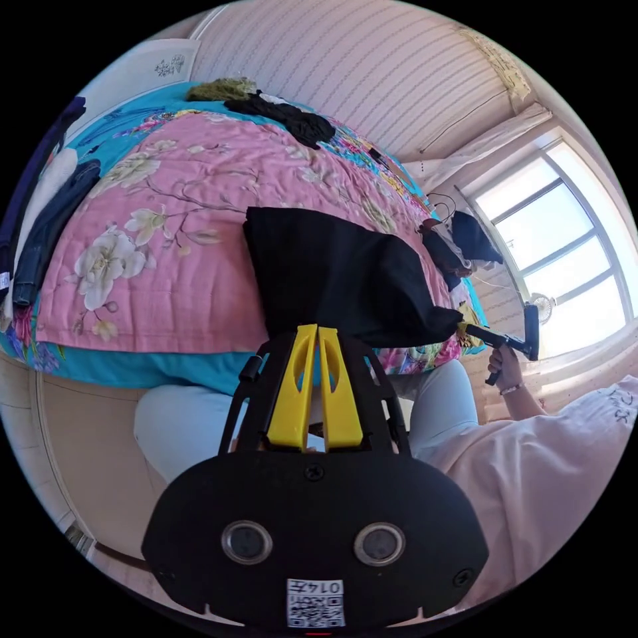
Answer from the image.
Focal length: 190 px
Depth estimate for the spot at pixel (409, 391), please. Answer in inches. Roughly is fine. The spot at pixel (409, 391) sits about 24 inches away.
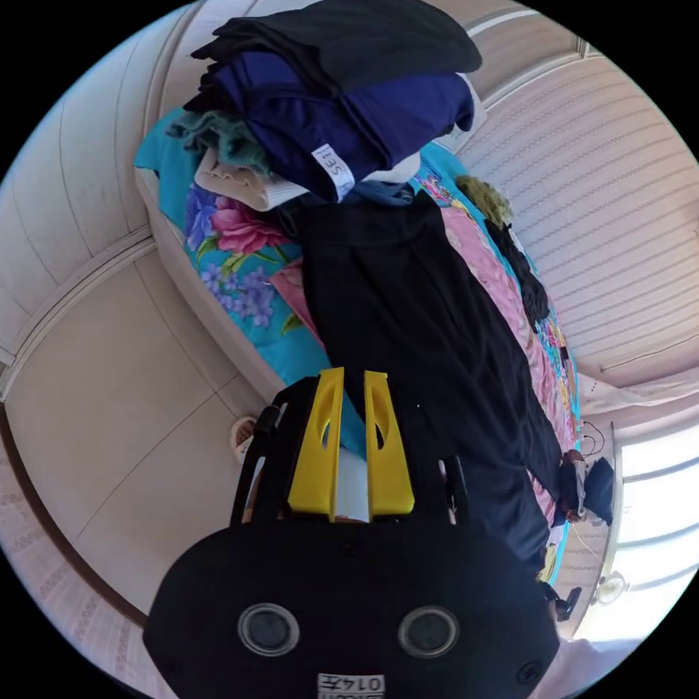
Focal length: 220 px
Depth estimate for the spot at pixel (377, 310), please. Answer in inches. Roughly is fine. The spot at pixel (377, 310) sits about 11 inches away.
